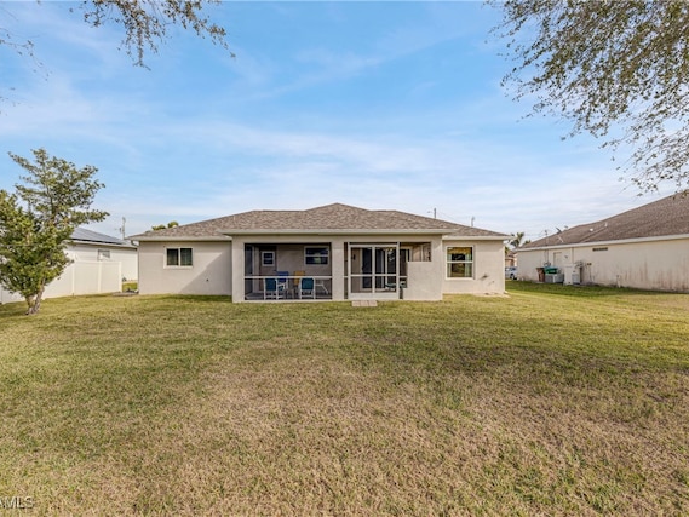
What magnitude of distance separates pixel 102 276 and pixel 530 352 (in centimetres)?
2056

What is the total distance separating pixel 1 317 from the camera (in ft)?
34.6

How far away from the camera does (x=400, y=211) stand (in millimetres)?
21434

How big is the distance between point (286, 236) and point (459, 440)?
11215mm

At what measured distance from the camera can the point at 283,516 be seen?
8.16 ft

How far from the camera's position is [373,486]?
2.81 m

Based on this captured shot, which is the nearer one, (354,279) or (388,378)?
(388,378)

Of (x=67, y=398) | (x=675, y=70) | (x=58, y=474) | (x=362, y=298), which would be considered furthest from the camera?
(x=362, y=298)

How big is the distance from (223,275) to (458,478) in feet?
50.7

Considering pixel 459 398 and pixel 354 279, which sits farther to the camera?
pixel 354 279

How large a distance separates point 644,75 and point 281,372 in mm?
7363

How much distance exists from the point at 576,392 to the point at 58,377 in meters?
7.56

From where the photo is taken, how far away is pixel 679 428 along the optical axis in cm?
379

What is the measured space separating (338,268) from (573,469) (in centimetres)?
1133

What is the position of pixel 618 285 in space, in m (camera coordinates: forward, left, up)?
(21.29, -16.63, -1.62)

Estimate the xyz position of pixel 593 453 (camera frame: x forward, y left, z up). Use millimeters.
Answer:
(3314, -2363, -1850)

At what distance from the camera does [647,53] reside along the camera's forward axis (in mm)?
5218

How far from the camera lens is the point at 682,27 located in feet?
16.0

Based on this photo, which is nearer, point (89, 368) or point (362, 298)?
point (89, 368)

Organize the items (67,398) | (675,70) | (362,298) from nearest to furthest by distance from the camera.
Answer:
(67,398) → (675,70) → (362,298)

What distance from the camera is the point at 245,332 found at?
27.7 ft

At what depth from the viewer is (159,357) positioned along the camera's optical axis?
6248 mm

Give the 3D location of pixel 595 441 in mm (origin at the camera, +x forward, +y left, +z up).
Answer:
(3522, -2524, -1844)
